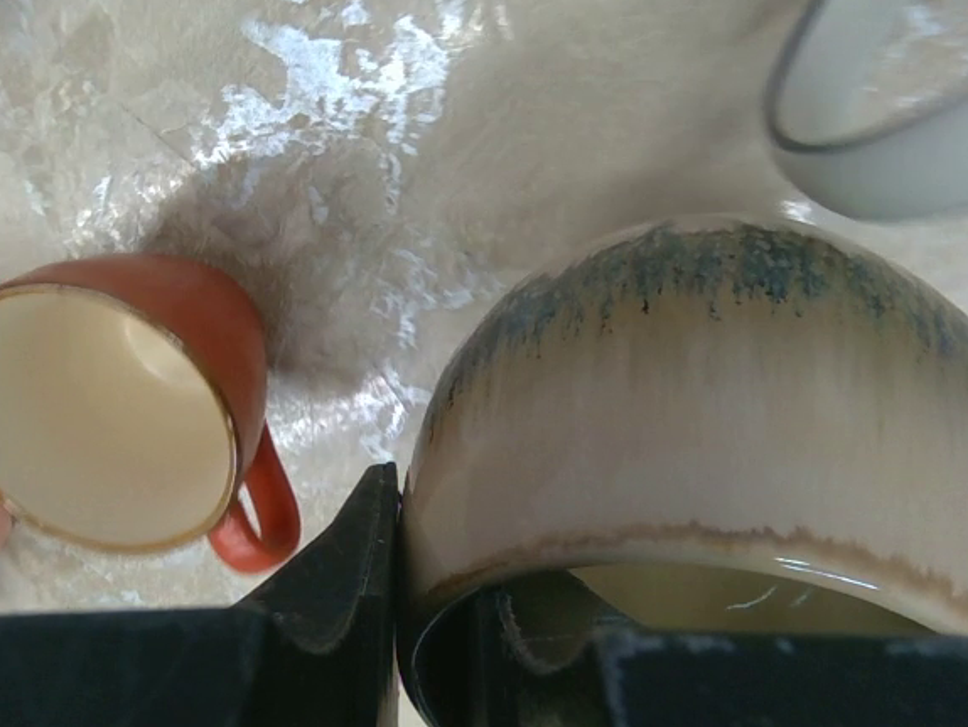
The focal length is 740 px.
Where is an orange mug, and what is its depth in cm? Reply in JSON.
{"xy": [135, 471], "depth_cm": 17.0}
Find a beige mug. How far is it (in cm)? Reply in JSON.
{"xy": [732, 427], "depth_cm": 8.0}
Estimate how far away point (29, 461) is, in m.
0.160
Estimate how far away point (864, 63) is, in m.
0.150
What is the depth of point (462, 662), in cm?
11.1
